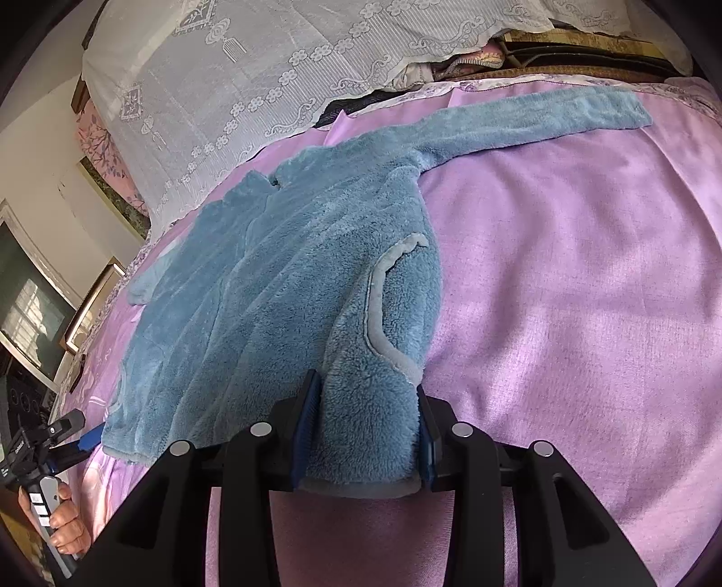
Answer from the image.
### For this image, determine the depth of the surface at (319, 155). Report lengths in m.
Its depth is about 0.341 metres.

### Which is at a greater distance from the camera, the surface at (572, 230) or the surface at (479, 203)?
The surface at (479, 203) is further.

### So how far away from us is the surface at (506, 432) in this picture, in m?
Maybe 0.082 metres.

### How far back from the lens is the surface at (331, 280), in m?
Close to 0.145 metres.

### Compute the depth of the surface at (272, 458) in camera coordinates. Report lengths in m.
0.066 metres or so.

### need distance the surface at (331, 280) to the surface at (272, 458)
Report lengths in m.
approx 0.097 metres

